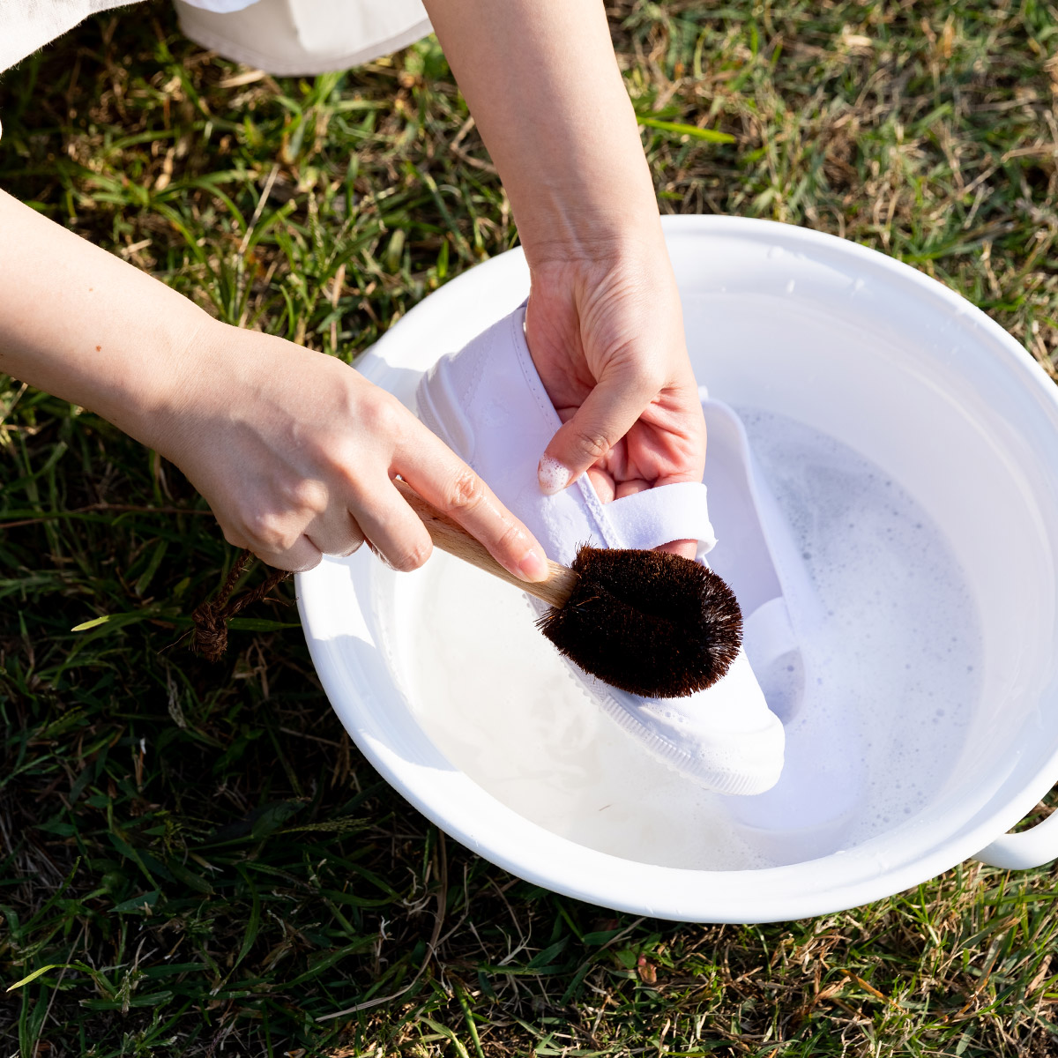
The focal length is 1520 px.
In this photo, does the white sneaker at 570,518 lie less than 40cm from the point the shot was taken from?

no

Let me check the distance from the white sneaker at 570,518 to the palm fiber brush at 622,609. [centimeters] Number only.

6.2

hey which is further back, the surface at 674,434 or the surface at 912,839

surface at 674,434

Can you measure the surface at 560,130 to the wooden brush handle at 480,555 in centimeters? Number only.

19.2

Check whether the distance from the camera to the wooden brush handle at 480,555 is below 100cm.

yes

